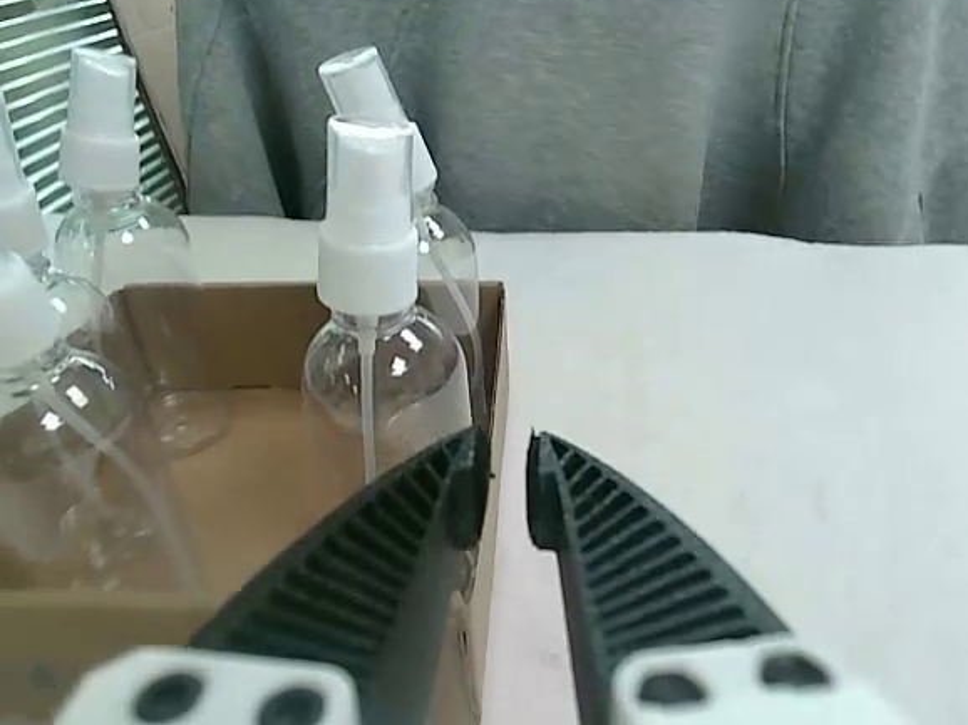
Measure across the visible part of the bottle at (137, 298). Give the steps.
Physical size ≈ 13.8 cm
Edge pixels: (70, 79), (185, 453)
Size in the image = √((185 - 70)² + (453 - 79)²) = 391 px
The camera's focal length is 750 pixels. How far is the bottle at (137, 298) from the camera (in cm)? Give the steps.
Depth = focal length × physical size / size in the image = 750 × 13.8 / 391 = 26.5 cm
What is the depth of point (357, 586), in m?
0.092
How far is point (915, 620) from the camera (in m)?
0.225
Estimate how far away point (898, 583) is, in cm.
23.6
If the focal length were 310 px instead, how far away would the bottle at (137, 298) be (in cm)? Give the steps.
Depth = focal length × physical size / size in the image = 310 × 13.8 / 391 = 10.9 cm
